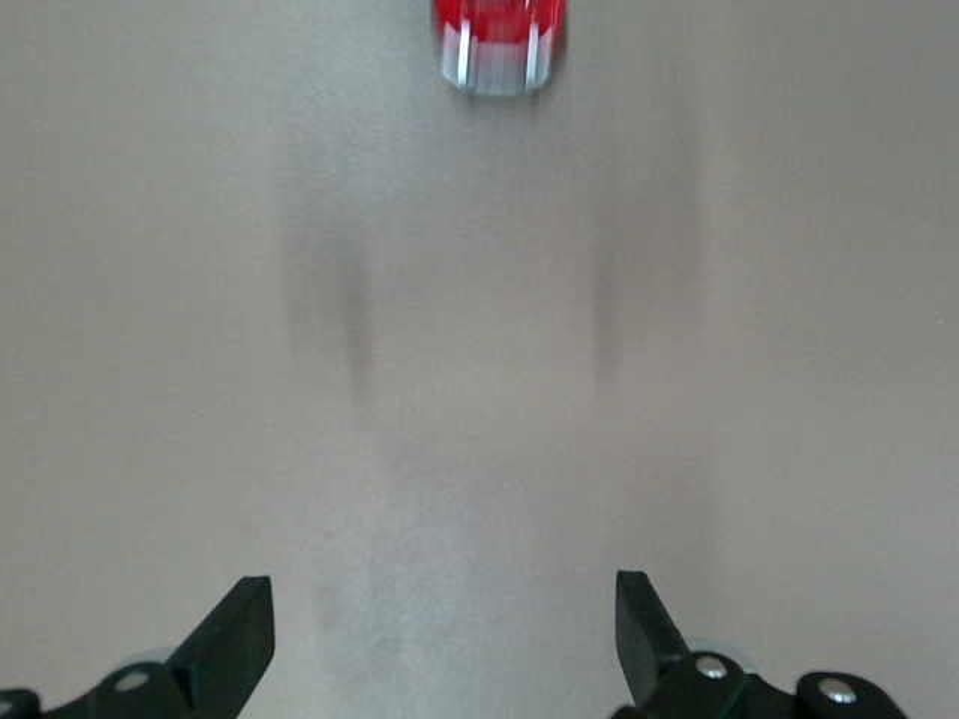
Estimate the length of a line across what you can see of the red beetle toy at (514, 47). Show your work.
Real size ≈ 4.2 cm
Edge pixels: (441, 47), (556, 47)
Apparent size = 556 − 441 = 115 px
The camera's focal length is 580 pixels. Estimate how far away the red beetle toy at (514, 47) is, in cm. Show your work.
Distance = focal length × real size ÷ apparent size = 580 × 4.2 ÷ 115 = 21.2 cm
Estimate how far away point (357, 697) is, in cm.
23.7
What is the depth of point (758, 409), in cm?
23.2
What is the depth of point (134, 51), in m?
0.206
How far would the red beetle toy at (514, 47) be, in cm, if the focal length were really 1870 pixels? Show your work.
Distance = focal length × real size ÷ apparent size = 1870 × 4.2 ÷ 115 = 68.3 cm
